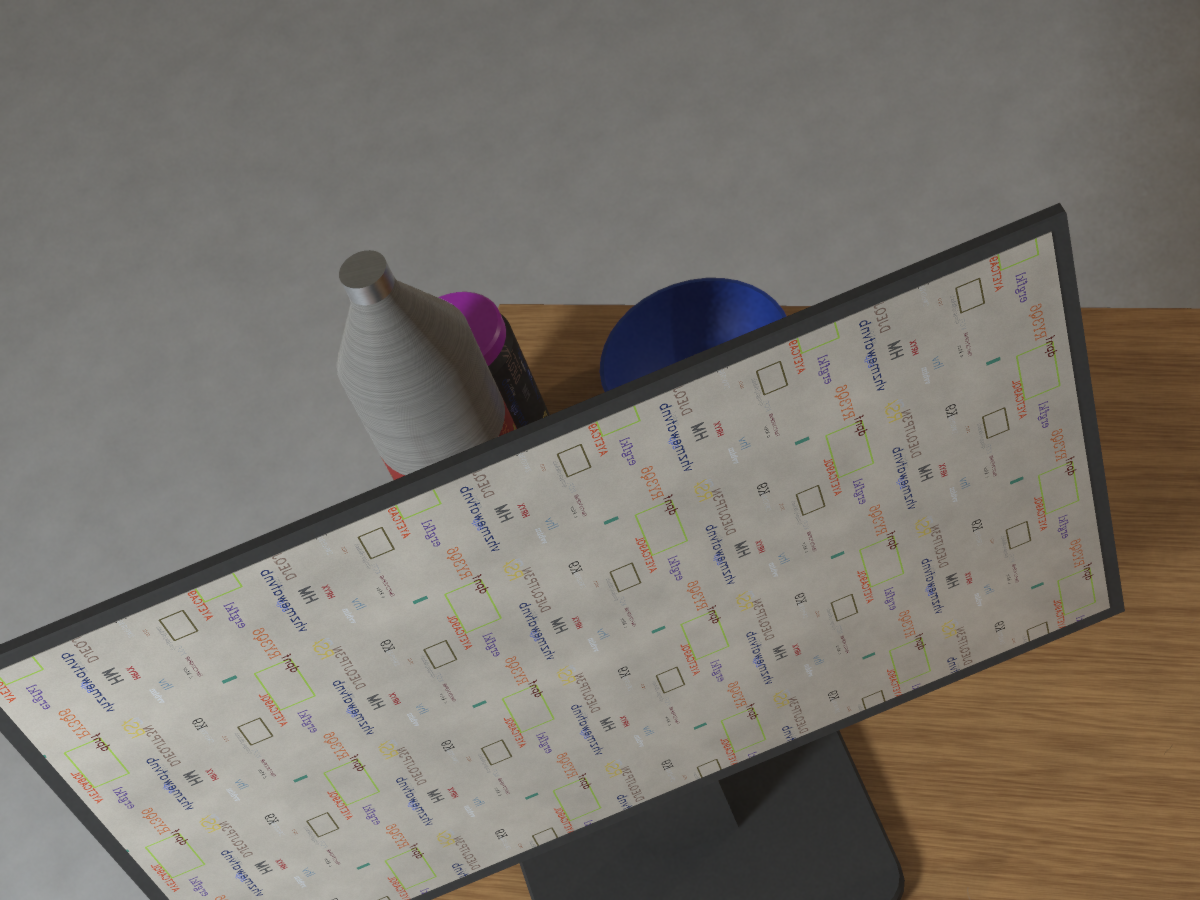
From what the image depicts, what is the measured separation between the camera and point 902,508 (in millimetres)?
1284

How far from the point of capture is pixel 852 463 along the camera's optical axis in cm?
124.2

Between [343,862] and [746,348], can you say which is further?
[343,862]

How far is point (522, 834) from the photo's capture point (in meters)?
1.406

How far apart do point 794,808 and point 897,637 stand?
173 mm

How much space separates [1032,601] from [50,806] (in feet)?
4.334

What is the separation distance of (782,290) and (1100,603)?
1186 mm

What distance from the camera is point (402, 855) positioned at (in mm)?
1384

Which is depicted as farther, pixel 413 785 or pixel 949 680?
pixel 949 680

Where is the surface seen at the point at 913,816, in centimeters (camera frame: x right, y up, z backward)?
(19.4, -22.7, -148.0)

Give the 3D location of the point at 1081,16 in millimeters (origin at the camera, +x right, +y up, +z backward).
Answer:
(542, 488, -2694)

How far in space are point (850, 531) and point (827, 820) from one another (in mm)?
271

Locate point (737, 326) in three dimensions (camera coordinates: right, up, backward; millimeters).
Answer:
(99, 89, -1724)

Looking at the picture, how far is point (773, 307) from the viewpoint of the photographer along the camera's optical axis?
168.6cm

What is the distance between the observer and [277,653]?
3.982 feet

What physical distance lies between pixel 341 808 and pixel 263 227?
158.4 cm

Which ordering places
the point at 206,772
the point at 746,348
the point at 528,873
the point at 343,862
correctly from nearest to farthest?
the point at 746,348 → the point at 206,772 → the point at 343,862 → the point at 528,873

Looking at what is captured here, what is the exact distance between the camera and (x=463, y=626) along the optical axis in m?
1.244

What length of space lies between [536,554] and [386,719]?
5.45 inches

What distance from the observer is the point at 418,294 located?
147.2cm

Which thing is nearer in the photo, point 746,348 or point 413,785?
point 746,348

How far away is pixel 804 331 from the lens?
1156 mm

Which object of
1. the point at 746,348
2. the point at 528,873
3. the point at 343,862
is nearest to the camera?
the point at 746,348
